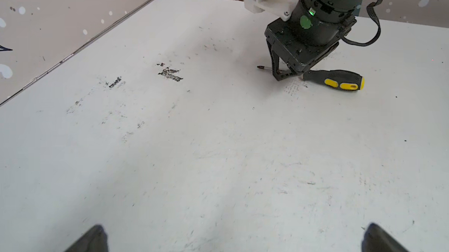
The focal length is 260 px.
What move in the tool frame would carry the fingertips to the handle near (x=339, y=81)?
right 155 mm, down 62 mm, forward 262 mm

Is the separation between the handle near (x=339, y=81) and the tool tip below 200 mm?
no

